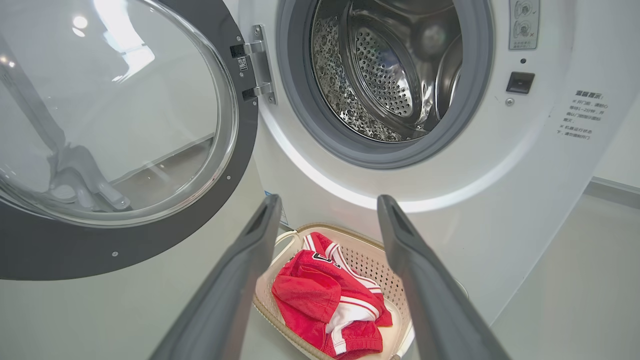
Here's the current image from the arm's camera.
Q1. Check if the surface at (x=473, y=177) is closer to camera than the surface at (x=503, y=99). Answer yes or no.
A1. no

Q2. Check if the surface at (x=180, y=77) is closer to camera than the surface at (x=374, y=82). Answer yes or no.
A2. yes

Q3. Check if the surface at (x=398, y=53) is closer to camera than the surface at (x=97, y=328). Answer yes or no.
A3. no

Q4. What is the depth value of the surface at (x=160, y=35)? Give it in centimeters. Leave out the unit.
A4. 31.7

